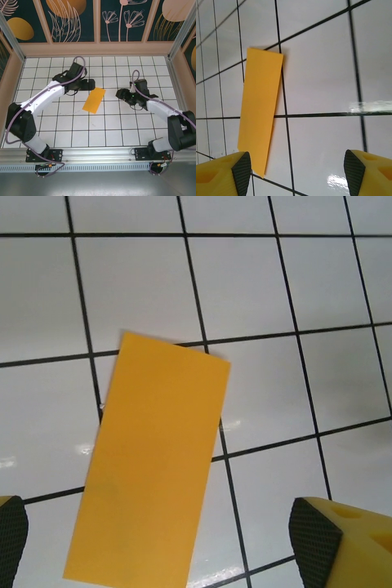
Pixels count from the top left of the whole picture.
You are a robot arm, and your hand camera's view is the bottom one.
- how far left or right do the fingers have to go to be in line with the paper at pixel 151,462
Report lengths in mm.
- left 4 millimetres
